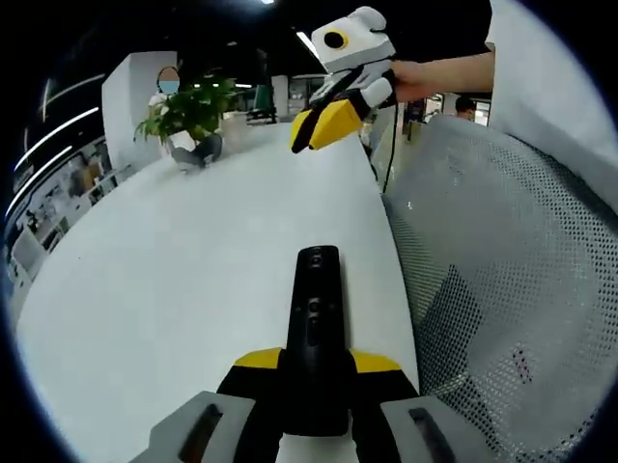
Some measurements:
From the lens, pixel (x=291, y=184) is about 13.5 in away.
Measured from the camera, pixel (x=480, y=344) is 3.8 in away.
Looking through the camera, pixel (x=349, y=147) is about 22.7 in away.
The straight-line distance between pixel (x=199, y=289) and pixel (x=444, y=267) is 9.1 in.
Measured from the camera, pixel (x=444, y=267) is 6.3 in away.
The estimated depth of pixel (x=346, y=117) from the camera is 5.9 in.
